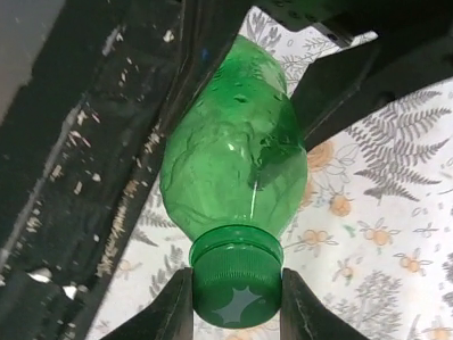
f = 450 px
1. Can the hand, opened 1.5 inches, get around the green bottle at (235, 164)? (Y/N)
N
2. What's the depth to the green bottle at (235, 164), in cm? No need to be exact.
Depth: 16 centimetres.
